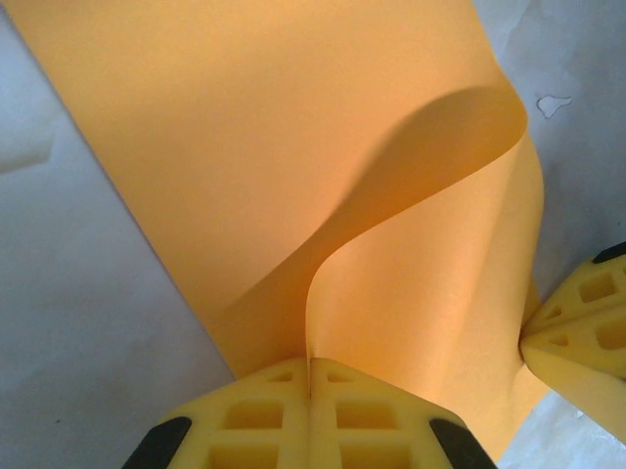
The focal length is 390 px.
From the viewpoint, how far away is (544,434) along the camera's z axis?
142 millimetres

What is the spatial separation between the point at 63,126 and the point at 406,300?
8.6cm

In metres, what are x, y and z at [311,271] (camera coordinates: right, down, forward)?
(0.001, 0.008, 0.091)

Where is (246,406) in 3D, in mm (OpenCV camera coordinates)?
(-11, 32, 73)

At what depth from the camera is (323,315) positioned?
0.093 metres

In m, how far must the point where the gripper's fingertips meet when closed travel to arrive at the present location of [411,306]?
0.033

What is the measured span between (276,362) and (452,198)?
6.3cm

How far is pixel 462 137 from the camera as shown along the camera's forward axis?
0.105 meters

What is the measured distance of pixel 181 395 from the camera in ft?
0.271

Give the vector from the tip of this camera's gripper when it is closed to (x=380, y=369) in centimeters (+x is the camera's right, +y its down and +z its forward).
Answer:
(1.9, 0.1, 0.8)

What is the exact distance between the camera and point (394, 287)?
0.330ft

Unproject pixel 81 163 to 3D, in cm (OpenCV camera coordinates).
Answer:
(-4.1, -1.3, 6.9)

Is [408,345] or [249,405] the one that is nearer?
[249,405]

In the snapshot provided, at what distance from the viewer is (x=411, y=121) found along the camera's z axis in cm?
9.8

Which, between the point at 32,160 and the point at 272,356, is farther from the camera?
the point at 272,356

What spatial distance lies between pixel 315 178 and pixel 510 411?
0.349ft

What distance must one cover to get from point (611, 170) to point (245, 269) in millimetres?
139

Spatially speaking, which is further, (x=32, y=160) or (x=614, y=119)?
(x=614, y=119)

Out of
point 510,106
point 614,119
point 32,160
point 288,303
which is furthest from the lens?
point 614,119

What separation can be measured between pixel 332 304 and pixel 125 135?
0.058 meters

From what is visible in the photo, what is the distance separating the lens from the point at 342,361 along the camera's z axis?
97 millimetres

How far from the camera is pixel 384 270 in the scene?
99 millimetres

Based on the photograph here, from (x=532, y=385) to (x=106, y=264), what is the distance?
13.9cm

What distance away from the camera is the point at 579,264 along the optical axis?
0.138m

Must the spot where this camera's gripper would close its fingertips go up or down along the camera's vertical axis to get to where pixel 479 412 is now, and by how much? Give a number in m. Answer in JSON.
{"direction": "down", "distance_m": 0.022}

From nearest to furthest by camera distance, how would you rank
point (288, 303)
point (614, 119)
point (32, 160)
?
point (32, 160) → point (288, 303) → point (614, 119)

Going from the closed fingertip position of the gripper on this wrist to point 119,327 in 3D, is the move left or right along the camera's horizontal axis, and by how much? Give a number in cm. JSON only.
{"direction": "left", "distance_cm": 3.8}
